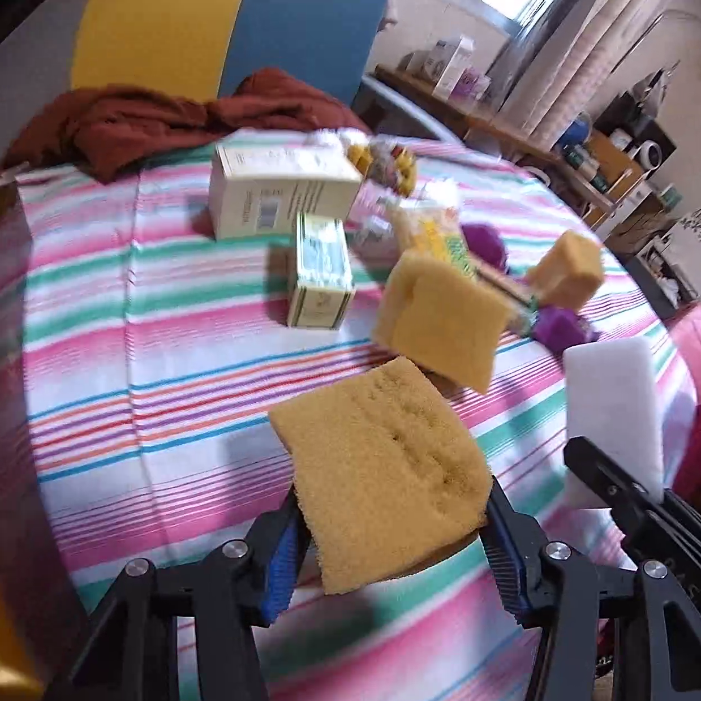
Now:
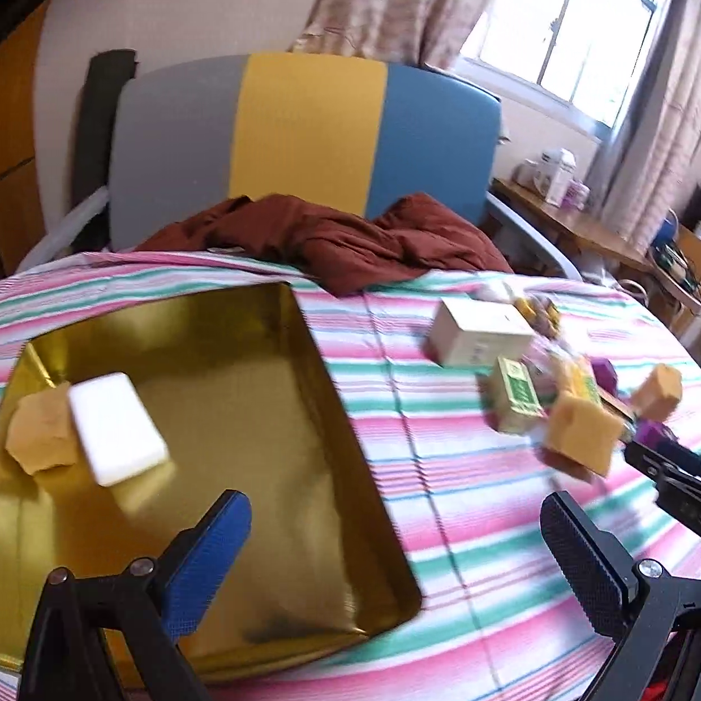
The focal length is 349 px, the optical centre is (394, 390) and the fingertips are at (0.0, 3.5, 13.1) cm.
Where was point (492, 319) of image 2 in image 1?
[291, 163]
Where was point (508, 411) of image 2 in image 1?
[295, 288]
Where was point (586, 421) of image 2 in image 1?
[440, 297]
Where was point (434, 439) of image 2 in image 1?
[168, 352]
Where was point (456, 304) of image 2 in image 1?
[241, 152]
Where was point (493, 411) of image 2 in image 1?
[283, 296]
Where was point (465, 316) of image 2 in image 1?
[243, 160]
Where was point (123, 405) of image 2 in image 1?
out of view
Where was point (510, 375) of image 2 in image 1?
[308, 235]
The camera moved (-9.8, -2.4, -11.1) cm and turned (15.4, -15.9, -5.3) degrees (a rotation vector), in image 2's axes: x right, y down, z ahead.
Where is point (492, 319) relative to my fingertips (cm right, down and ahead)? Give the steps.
Match in image 1: (291, 163)
Lens distortion: too large to triangulate
Estimated depth: about 33.9 cm
Right of the camera: about 9.9 cm
Down from the camera: about -7.2 cm
From the fingertips = (right, down, depth) - fingertips = (9.9, -7.2, 33.9) - (0.0, 3.5, 13.1) = (9.9, -10.7, 20.8) cm
Would the fingertips close on that exact spot? no
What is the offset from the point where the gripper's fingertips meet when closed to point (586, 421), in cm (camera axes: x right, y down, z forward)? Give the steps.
Match in image 1: (440, 297)
Lens distortion: too large to triangulate
Estimated depth: about 27.6 cm
Right of the camera: about 17.1 cm
Down from the camera: about 2.8 cm
From the fingertips = (right, down, depth) - fingertips = (17.1, 2.8, 27.6) - (0.0, 3.5, 13.1) = (17.1, -0.7, 14.5) cm
Would the fingertips close on that exact spot? no
